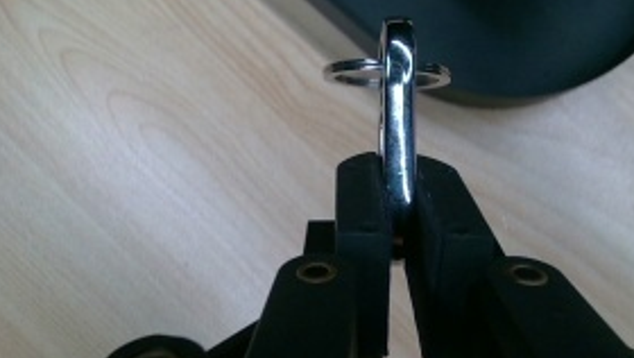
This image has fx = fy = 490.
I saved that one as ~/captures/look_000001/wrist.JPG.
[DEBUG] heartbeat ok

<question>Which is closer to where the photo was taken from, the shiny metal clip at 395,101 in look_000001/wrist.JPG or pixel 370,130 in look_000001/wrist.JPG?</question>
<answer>The shiny metal clip at 395,101 in look_000001/wrist.JPG</answer>
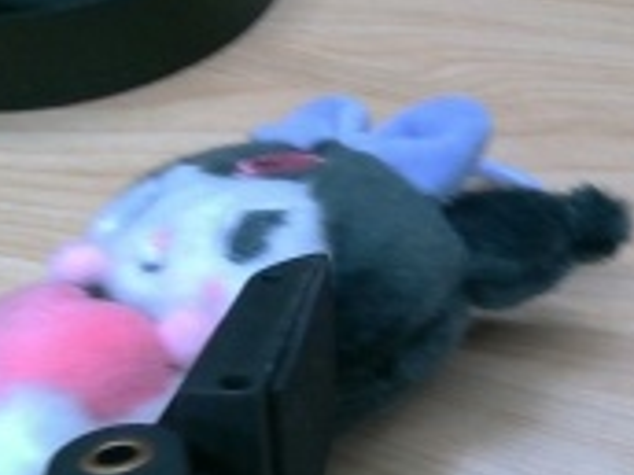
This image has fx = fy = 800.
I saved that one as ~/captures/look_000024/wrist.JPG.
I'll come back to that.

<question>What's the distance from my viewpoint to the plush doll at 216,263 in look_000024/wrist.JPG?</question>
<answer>11.9 cm</answer>
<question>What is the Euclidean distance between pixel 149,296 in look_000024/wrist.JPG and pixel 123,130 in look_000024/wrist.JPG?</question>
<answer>12.5 cm</answer>
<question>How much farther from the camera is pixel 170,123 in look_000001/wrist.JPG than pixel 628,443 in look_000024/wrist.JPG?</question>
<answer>8.0 cm</answer>
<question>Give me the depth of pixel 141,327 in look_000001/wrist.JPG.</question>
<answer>22.6 cm</answer>
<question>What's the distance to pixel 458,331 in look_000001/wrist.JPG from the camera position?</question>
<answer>7.8 cm</answer>
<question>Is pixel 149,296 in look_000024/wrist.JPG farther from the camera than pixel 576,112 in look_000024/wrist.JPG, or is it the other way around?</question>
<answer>Pixel 576,112 in look_000024/wrist.JPG</answer>
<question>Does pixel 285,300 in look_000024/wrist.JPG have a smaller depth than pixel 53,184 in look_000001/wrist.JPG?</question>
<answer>Yep</answer>
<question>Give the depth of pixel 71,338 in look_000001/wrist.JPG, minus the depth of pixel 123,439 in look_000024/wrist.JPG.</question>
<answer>15.7 cm</answer>
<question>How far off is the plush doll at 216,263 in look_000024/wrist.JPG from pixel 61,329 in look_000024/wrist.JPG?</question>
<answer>2.3 cm</answer>
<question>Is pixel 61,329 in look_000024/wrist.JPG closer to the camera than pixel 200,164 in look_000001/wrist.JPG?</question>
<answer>Yep</answer>
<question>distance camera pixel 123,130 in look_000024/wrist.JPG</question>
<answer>24.2 cm</answer>
